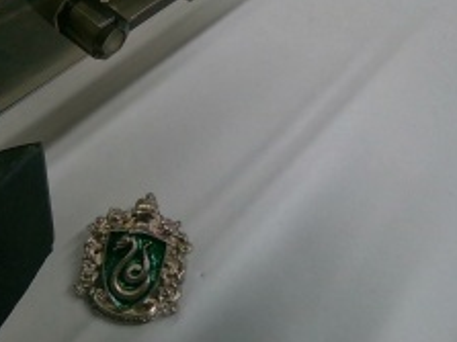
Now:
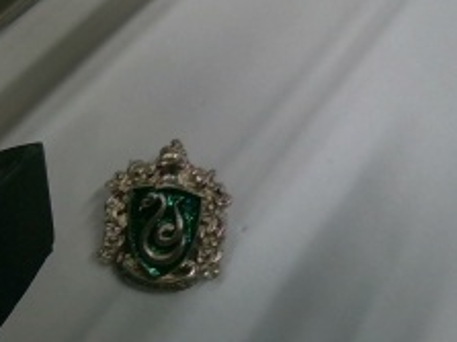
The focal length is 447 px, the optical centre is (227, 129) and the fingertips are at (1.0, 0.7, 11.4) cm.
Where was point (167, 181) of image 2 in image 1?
[140, 227]
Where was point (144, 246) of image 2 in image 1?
[114, 282]
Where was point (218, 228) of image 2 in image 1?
[178, 271]
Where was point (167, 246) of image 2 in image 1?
[133, 283]
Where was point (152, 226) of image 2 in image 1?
[123, 265]
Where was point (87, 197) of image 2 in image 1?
[69, 237]
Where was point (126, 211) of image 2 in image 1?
[102, 251]
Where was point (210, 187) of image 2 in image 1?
[175, 235]
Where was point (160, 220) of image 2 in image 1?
[130, 260]
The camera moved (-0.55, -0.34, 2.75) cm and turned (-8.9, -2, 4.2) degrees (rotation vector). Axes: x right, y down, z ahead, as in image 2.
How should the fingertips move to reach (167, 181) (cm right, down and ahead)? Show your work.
Match in image 1: (140, 227)
Lens distortion: small
Corrected for the turn = (140, 227) rotated by (8.9, 2, -4.2) degrees = (163, 161)
Parallax in y = 161 - 181 = -20 px
Pixels from centre = 161 - 129 = 32 px
Depth = (focal length · move down - pixels from centre · move ahead) / parallax = (447 · (-0.34) - 32 · 2.75) / (-20) = (-151.98 - 88) / (-20) = -239.98 / (-20) = 12.0 cm
Right of the camera = (x - centre x) · depth / focal length = (167 - 227) · 12.0 / 447 = -1.6 cm
Down from the camera = (y - centre y) · depth / focal length = (181 - 129) · 12.0 / 447 = 1.4 cm
From the fingertips = (right, down, depth) - fingertips = (-1.6, 1.4, 12.0) - (1.0, 0.7, 11.4) = (-2.6, 0.7, 0.6) cm
Between the fingers? maybe
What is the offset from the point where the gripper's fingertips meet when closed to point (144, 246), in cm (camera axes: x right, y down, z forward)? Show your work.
Match in image 1: (114, 282)
Lens distortion: small
Corrected for the turn = (114, 282) rotated by (8.9, 2, -4.2) degrees = (143, 214)
Parallax in y = 214 - 246 = -32 px
Pixels from centre = 214 - 129 = 85 px
Depth = (focal length · move down - pixels from centre · move ahead) / parallax = (447 · (-0.34) - 85 · 2.75) / (-32) = (-151.98 - 233.75) / (-32) = -385.73 / (-32) = 12.1 cm
Right of the camera = (x - centre x) · depth / focal length = (144 - 227) · 12.1 / 447 = -2.2 cm
Down from the camera = (y - centre y) · depth / focal length = (246 - 129) · 12.1 / 447 = 3.2 cm
From the fingertips = (right, down, depth) - fingertips = (-2.2, 3.2, 12.1) - (1.0, 0.7, 11.4) = (-3.2, 2.5, 0.7) cm
Between the fingers? no
